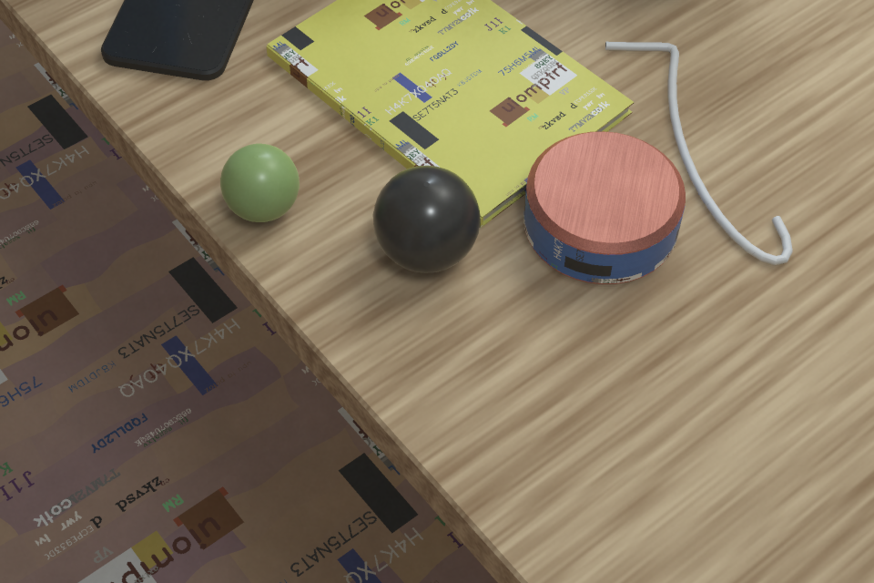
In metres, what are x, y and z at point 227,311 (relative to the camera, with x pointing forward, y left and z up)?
(1.633, 0.244, -0.023)

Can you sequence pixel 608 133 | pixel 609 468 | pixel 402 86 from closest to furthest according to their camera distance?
pixel 609 468 < pixel 608 133 < pixel 402 86

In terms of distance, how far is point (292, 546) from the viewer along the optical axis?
1459 mm

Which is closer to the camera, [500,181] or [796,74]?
[500,181]

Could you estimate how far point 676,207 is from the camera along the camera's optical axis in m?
0.738

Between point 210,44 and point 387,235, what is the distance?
20.3 cm

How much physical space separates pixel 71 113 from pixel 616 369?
1.260 m

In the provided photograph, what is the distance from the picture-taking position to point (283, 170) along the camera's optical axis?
0.748 meters

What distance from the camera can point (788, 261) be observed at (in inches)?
29.97

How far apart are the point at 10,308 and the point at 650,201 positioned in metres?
1.083

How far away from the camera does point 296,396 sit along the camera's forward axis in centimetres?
156.5

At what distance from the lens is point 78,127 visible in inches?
70.80

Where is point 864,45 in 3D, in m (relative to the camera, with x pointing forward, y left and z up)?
(0.859, -0.262, 0.151)

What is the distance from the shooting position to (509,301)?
2.443 feet

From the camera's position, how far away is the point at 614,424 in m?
0.701

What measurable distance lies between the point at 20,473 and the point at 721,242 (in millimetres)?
979

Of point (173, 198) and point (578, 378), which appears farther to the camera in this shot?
point (173, 198)
